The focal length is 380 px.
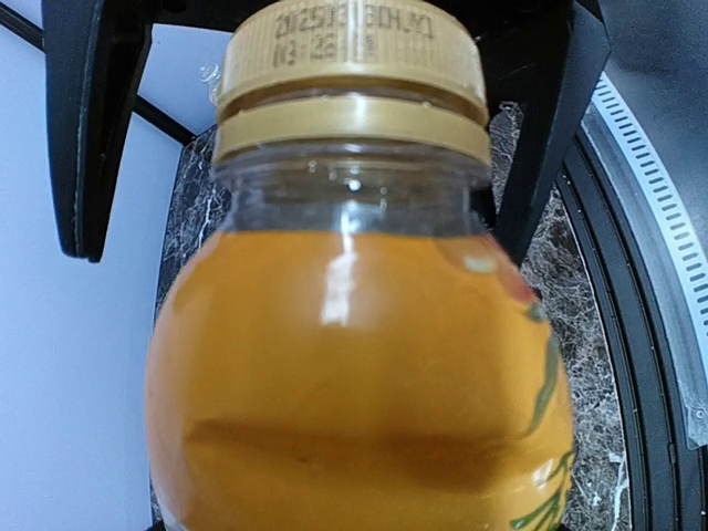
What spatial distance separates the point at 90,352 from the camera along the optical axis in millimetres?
558

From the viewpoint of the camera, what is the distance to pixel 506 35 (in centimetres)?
9.3

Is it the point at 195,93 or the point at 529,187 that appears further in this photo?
the point at 195,93

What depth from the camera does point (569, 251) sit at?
331 mm

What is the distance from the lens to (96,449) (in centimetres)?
50.4

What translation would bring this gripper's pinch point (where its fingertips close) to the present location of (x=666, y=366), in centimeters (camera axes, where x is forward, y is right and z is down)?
(15.2, 28.3, 3.5)

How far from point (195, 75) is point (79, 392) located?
706 mm

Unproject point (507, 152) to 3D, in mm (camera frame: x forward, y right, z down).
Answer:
(402, 189, -134)

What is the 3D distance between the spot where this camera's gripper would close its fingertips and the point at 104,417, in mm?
653

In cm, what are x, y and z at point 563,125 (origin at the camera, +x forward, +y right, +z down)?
(8.0, 5.5, -3.5)

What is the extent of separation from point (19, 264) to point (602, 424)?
2.700ft

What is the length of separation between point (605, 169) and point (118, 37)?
420mm

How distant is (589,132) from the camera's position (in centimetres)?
34.9

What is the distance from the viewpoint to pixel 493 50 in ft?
0.32

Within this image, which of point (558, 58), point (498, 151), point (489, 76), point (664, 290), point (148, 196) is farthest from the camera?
point (148, 196)

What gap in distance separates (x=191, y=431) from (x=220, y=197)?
2.222ft

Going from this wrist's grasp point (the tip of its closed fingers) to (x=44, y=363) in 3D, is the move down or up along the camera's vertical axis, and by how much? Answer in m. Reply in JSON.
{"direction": "down", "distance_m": 0.105}

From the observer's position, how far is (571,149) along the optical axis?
358 millimetres

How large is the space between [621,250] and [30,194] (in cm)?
88.0

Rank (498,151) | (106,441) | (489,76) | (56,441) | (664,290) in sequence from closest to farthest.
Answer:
(489,76) → (664,290) → (498,151) → (56,441) → (106,441)

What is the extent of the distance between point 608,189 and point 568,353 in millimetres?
175

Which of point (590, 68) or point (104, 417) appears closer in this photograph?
point (590, 68)

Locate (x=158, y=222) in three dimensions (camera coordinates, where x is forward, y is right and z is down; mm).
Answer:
(779, -417, -98)

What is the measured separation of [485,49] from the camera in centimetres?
10.1

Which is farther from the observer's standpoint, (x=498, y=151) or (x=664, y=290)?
(x=498, y=151)

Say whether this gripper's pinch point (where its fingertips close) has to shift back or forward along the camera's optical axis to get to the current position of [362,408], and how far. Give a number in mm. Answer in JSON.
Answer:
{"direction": "back", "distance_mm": 44}

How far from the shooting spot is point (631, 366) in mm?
264
